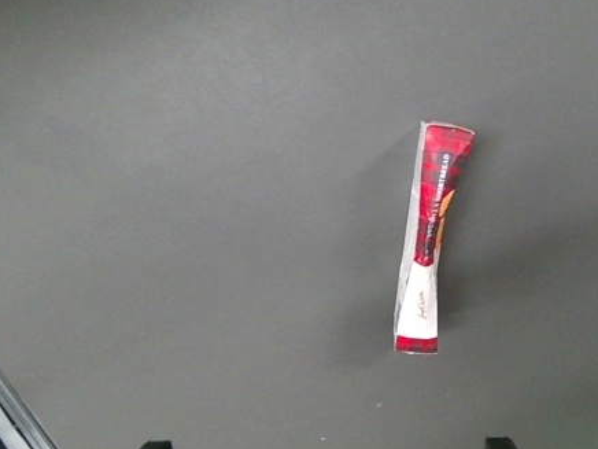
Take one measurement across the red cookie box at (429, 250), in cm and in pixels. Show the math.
True size ≈ 20.9 cm
Edges: (415, 352), (448, 124)
Size in the image = √((448 - 415)² + (352 - 124)²) = 230 px
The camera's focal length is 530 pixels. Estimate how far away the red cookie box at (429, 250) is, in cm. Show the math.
Depth = focal length · true size / size in the image = 530 · 20.9 / 230 = 48.2 cm
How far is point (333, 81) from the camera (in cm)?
53.1
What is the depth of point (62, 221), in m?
0.576
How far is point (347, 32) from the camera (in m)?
0.517
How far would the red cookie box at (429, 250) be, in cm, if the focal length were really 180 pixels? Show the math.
Depth = focal length · true size / size in the image = 180 · 20.9 / 230 = 16.4 cm
